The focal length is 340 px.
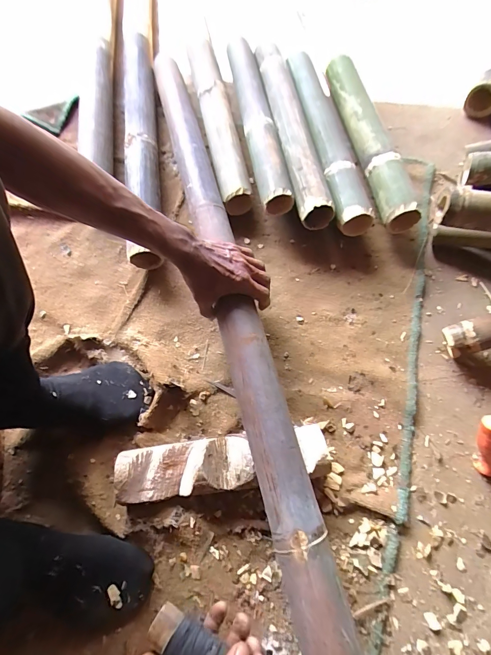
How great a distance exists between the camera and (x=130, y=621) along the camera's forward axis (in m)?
0.45

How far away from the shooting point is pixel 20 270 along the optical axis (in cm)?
30.1

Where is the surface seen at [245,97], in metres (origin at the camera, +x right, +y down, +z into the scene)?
(-0.001, -0.457, 0.676)

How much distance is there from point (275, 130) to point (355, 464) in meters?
0.62

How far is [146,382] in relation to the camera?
559 mm

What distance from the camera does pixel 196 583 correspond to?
0.47 m

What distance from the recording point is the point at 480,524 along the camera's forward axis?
1.613ft

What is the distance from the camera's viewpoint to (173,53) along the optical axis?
2.760ft

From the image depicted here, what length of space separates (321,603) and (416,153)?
812mm

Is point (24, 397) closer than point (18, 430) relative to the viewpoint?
Yes

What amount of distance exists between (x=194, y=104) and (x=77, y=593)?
89.4 centimetres

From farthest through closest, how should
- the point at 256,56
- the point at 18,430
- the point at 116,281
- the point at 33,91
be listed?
the point at 33,91 > the point at 256,56 > the point at 116,281 > the point at 18,430

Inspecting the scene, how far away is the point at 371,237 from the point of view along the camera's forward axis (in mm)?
657

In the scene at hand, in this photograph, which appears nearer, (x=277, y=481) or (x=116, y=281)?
(x=277, y=481)

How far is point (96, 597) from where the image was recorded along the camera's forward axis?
445 millimetres

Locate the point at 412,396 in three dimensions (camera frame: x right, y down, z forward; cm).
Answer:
(27.0, 11.1, 54.9)

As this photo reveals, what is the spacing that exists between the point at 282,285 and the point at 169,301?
0.695 feet

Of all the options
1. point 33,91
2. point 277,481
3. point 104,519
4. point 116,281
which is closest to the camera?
point 277,481

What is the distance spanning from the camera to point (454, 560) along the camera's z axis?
1.565ft

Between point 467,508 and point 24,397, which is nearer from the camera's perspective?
point 24,397

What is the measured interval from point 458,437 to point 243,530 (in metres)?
0.36

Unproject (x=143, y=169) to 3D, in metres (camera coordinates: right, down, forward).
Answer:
(-0.195, -0.302, 0.652)

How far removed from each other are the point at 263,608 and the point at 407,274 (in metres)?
0.58
